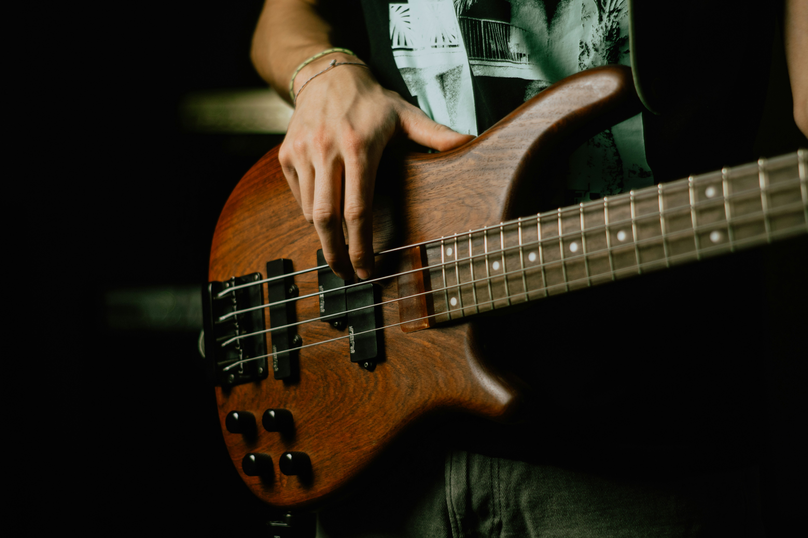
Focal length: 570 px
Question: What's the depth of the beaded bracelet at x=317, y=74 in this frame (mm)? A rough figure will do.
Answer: 466 mm

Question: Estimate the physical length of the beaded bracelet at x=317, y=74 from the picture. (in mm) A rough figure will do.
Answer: 60 mm

